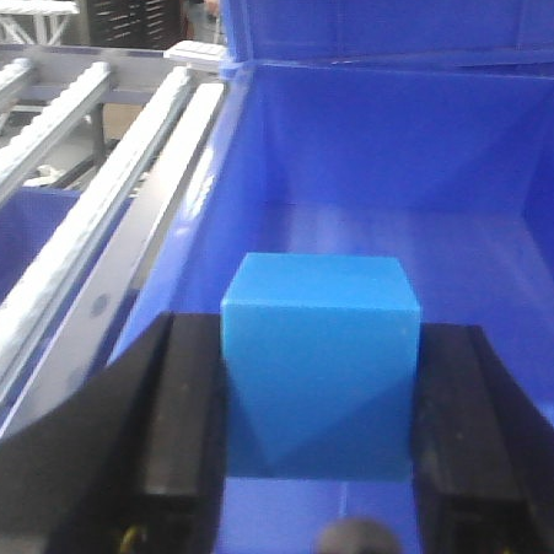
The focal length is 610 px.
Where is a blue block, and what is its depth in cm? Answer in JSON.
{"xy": [319, 370], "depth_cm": 10.5}
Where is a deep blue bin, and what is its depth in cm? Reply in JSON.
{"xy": [440, 199], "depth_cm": 69.0}
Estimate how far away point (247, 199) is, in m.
0.558
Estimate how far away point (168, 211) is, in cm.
64.9
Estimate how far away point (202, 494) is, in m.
0.078
